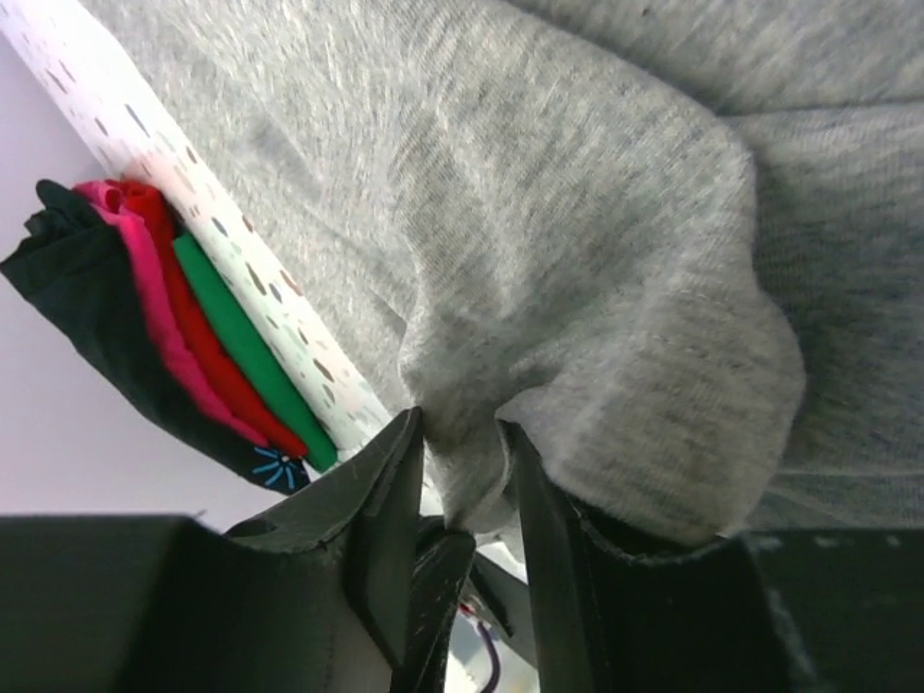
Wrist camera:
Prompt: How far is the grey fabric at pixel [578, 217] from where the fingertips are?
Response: 3.0 inches

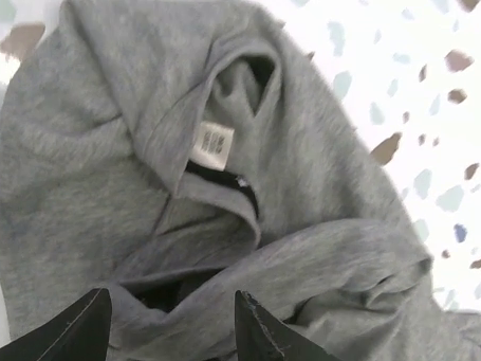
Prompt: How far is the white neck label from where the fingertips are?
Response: 3.4 inches

